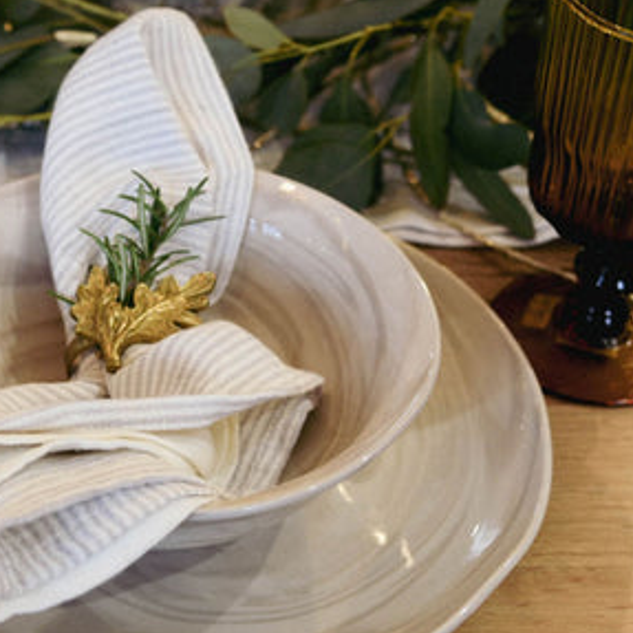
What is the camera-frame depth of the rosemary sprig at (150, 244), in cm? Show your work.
Edges: (100, 256), (207, 178)
True span across the view ≈ 5.2 cm
Span in the image = √((207 − 100)² + (256 − 178)²) = 132 px
Focal length ≈ 1240 px
Depth = focal length × true span ÷ span in the image = 1240 × 5.2 ÷ 132 = 48.8 cm
